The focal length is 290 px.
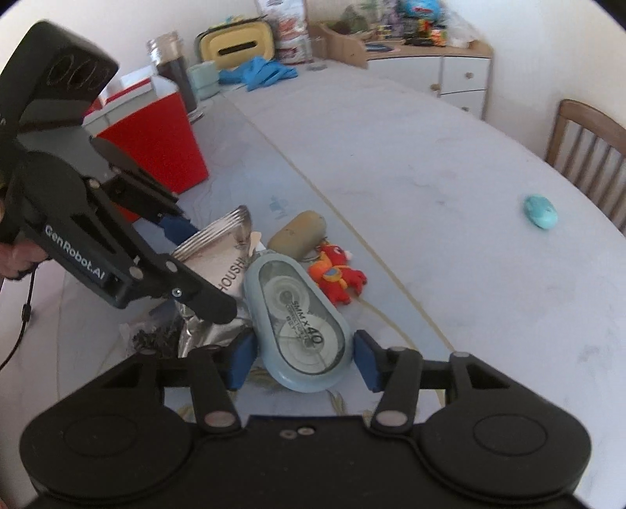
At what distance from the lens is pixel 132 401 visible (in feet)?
0.18

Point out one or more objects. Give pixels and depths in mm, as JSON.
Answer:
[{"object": "pale blue correction tape dispenser", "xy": [299, 317], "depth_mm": 137}, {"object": "desk", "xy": [450, 196], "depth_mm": 246}]

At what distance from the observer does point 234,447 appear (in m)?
0.05

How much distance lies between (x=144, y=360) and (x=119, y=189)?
5.13 inches

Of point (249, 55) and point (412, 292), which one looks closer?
point (412, 292)

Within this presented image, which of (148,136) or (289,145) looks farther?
(289,145)

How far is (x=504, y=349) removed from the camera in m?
0.15

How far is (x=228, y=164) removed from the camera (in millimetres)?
323

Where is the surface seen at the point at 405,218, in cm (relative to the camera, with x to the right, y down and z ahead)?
(8.3, -4.2, 23.5)

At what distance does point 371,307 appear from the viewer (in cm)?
18.8

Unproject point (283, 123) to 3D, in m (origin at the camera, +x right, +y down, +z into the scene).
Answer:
(-0.036, -0.205, 0.379)

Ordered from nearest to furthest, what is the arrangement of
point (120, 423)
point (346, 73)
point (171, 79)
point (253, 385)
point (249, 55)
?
point (120, 423)
point (253, 385)
point (171, 79)
point (346, 73)
point (249, 55)

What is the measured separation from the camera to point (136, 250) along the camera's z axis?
118 millimetres

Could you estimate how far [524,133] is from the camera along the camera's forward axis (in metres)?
0.74

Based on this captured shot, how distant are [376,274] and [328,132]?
0.23 m

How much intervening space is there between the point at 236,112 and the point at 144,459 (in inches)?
19.98

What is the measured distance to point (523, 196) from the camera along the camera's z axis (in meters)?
0.24

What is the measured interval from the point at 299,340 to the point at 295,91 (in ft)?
1.61
